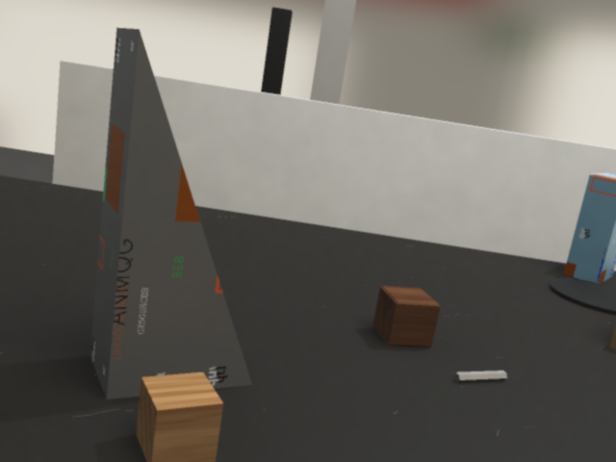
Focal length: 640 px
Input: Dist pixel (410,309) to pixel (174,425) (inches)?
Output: Approximately 7.8 inches.
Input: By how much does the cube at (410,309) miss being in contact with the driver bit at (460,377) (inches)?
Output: Approximately 1.6 inches.
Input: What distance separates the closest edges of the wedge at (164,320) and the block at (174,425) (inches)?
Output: Approximately 1.2 inches.
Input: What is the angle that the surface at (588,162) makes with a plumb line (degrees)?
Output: Approximately 0 deg.
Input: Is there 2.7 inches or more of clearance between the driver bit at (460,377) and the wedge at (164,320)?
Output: Yes.
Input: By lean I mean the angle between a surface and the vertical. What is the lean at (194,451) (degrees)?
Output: Approximately 0 deg.
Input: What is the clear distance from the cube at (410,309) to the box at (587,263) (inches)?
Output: Approximately 11.5 inches.
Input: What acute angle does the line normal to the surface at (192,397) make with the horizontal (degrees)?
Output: Approximately 90 deg.
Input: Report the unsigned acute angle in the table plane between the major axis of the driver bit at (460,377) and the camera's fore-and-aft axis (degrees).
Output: Approximately 67 deg.
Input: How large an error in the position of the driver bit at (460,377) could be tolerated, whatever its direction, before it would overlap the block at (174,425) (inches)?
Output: Approximately 6.4 inches.
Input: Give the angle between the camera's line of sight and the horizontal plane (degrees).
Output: Approximately 14 deg.
